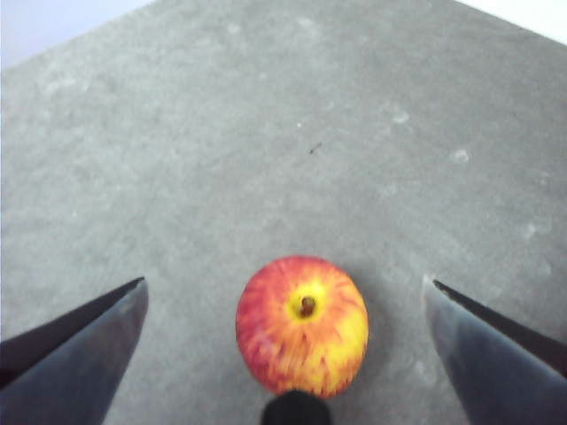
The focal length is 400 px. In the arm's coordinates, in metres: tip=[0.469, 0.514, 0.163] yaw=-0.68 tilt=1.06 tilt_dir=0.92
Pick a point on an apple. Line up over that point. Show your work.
Apple: at (302, 323)
Going straight down, the gripper lands at: (293, 360)
Gap right in the picture ≈ 0.004 m
Gap up in the picture ≈ 0.016 m
Picture right, in the arm's axes = (cos(yaw), sin(yaw)) = (cos(-0.68), sin(-0.68)) = (0.778, -0.629)
Picture up, in the arm's axes = (-sin(yaw), cos(yaw)) = (0.629, 0.778)
Move = gap right × picture right + gap up × picture up = 0.004 × (0.778, -0.629) + 0.016 × (0.629, 0.778) = (0.013, 0.010) m
New position = tip + move = (0.469, 0.514) + (0.013, 0.010) = (0.482, 0.524) m
Distance to move = √(0.013² + 0.010²) = 0.016 m
Lined up to begin with (within 0.02 m)? 0.016 < 0.02, so yes
